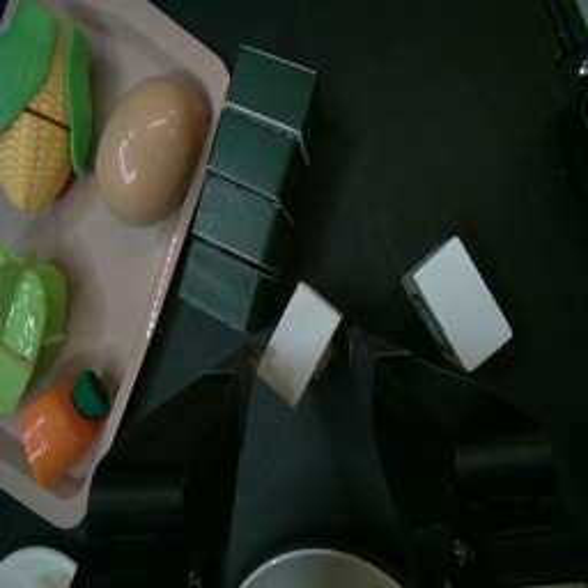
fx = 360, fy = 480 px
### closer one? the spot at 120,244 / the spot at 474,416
The spot at 474,416

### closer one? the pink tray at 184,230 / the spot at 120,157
The spot at 120,157

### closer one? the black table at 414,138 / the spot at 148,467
The spot at 148,467

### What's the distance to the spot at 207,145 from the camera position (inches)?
About 7.2 in

